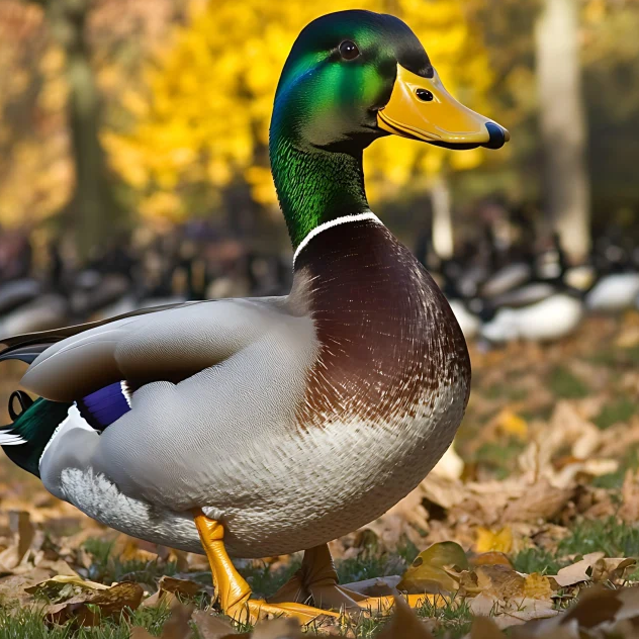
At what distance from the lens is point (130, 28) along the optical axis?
30.4m

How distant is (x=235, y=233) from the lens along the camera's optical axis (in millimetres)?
31321

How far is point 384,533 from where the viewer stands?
13.1ft

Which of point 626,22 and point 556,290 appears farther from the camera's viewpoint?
point 626,22

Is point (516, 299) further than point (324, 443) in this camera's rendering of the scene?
Yes

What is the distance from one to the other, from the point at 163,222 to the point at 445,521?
122 ft

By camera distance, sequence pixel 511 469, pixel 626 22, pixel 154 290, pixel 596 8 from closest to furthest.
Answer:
1. pixel 511 469
2. pixel 154 290
3. pixel 596 8
4. pixel 626 22

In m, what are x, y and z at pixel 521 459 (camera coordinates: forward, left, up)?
(4.74, -0.84, -0.59)

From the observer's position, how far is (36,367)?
289 cm

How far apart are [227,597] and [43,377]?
72 centimetres

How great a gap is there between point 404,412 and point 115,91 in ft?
113

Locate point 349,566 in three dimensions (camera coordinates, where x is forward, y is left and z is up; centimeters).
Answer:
(357, -9, -78)

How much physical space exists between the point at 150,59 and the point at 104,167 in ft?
41.9

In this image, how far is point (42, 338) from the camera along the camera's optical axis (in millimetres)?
3141

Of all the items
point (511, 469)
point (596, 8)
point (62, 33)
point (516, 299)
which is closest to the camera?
point (511, 469)

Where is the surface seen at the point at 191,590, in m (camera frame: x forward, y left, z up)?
(3.12, 0.35, -0.75)

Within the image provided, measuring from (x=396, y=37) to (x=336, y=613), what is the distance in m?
1.42

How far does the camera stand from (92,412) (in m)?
2.87

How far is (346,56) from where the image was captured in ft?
9.22

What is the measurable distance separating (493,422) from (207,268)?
29.2ft

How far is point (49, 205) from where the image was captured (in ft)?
125

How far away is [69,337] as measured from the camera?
305cm

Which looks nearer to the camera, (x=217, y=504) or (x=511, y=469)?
(x=217, y=504)
